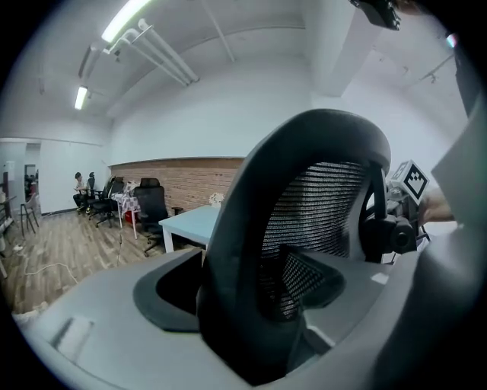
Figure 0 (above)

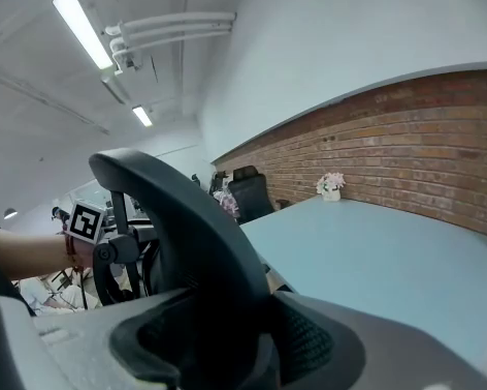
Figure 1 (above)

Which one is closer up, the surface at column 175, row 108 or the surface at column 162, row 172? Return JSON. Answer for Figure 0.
{"answer": "surface at column 175, row 108"}

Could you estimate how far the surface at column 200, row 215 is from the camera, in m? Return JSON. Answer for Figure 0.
{"answer_m": 1.18}

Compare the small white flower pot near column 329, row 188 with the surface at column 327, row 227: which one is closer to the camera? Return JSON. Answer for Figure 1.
{"answer": "surface at column 327, row 227"}

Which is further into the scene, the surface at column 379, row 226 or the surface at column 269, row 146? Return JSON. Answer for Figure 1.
{"answer": "surface at column 269, row 146"}

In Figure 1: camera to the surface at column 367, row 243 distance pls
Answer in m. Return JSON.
{"answer_m": 0.55}

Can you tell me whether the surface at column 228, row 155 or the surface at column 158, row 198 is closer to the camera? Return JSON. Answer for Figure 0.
{"answer": "surface at column 228, row 155"}

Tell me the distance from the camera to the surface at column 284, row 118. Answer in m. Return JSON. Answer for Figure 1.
{"answer_m": 1.29}

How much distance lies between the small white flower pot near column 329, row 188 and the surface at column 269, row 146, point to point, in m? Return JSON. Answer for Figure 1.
{"answer_m": 1.04}

